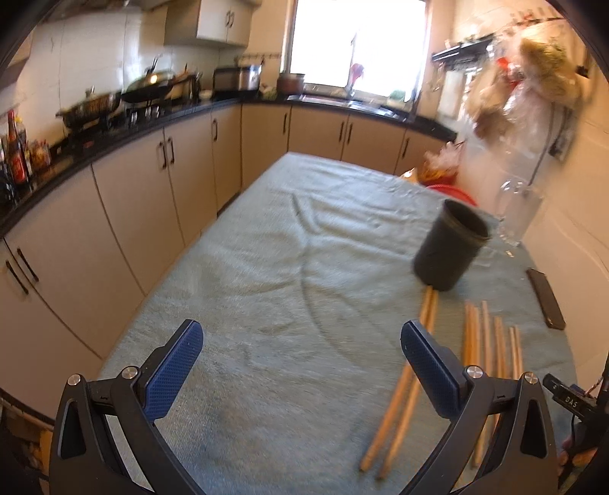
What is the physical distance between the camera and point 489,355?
198 millimetres

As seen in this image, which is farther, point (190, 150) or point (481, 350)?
point (190, 150)

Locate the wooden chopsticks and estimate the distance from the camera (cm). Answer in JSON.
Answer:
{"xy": [483, 343], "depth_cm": 21.6}

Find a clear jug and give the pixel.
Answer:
(518, 213)

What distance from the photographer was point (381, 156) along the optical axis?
135.8cm

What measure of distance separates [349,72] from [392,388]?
6.636 feet

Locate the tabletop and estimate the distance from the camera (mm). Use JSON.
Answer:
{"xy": [267, 274], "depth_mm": 265}

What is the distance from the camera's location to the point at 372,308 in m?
0.247

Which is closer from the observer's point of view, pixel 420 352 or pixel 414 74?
pixel 420 352

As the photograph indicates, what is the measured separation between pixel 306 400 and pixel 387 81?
2147 millimetres

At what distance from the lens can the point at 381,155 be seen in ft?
4.431

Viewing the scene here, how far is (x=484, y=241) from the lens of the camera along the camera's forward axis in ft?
0.711

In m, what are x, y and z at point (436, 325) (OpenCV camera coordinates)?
(0.159, 0.085, 0.236)

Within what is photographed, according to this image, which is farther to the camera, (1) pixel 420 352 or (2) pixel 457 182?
(2) pixel 457 182

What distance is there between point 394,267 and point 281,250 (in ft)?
0.505

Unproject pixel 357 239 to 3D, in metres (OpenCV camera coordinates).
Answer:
(0.080, -0.021, 0.337)

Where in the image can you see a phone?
(546, 301)

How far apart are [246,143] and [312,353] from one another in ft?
5.339

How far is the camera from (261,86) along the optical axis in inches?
61.96

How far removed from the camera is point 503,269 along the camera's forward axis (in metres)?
0.333

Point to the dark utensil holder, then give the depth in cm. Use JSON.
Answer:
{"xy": [449, 248], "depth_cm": 24.1}

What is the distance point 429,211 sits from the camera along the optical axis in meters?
0.445
